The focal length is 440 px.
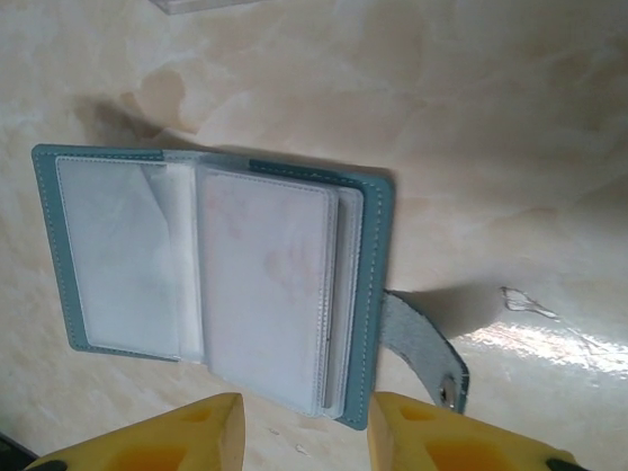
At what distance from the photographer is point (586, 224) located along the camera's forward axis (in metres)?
0.124

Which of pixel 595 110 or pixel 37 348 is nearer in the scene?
pixel 595 110

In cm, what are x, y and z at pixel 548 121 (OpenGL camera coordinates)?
(6.4, 3.1, -12.2)

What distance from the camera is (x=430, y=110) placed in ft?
0.445

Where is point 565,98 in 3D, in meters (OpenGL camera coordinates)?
(0.066, 0.036, -0.118)

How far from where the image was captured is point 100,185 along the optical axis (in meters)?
0.185

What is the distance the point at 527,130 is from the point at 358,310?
0.261 ft

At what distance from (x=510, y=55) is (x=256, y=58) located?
0.085m

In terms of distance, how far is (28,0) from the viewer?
211 millimetres

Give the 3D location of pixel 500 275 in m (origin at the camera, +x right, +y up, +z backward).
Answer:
(0.058, -0.013, -0.139)

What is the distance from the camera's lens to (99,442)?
2.65 inches

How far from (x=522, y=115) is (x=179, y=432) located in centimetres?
11.6

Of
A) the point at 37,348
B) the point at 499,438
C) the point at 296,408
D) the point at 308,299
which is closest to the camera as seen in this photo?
the point at 499,438

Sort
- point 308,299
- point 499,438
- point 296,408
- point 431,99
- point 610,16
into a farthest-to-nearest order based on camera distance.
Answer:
1. point 296,408
2. point 308,299
3. point 431,99
4. point 610,16
5. point 499,438

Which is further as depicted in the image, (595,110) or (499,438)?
(595,110)

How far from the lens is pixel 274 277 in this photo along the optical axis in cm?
16.7

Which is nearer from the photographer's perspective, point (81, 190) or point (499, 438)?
point (499, 438)

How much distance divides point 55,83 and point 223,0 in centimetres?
11.3

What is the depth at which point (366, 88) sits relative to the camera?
0.470ft

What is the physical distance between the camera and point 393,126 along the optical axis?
0.143 m

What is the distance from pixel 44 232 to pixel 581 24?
0.912ft

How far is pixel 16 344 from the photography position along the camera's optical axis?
1.062 feet

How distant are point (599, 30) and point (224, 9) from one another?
118mm
